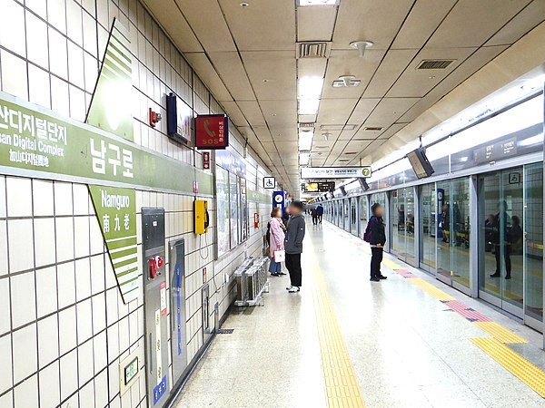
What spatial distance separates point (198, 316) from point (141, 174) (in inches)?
78.5

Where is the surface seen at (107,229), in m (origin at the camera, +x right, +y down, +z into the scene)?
(-0.87, 0.14, 2.32)

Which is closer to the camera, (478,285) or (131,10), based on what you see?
(131,10)

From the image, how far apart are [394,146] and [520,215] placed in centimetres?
548

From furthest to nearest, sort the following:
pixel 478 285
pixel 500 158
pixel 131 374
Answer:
pixel 478 285
pixel 500 158
pixel 131 374

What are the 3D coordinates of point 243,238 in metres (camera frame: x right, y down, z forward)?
(-0.54, 0.66, 8.17)

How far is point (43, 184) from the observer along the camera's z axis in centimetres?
176

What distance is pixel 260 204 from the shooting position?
1246cm

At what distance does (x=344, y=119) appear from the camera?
7344 mm

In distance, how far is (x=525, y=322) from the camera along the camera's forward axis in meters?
5.06

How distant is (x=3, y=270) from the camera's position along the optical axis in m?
1.52

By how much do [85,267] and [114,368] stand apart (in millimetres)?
652

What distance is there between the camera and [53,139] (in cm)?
182

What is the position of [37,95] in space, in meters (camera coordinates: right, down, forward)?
(-0.94, -0.44, 1.77)

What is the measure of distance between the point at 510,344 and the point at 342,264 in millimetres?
6442

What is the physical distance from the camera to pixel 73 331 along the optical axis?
1943 mm

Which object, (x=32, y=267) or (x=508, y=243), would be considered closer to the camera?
(x=32, y=267)

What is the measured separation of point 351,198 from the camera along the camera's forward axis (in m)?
22.8

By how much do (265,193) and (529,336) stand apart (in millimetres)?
10513

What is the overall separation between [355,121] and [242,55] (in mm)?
3870

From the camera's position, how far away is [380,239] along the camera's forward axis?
809cm

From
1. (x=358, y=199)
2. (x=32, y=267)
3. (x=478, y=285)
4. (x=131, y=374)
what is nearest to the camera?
(x=32, y=267)
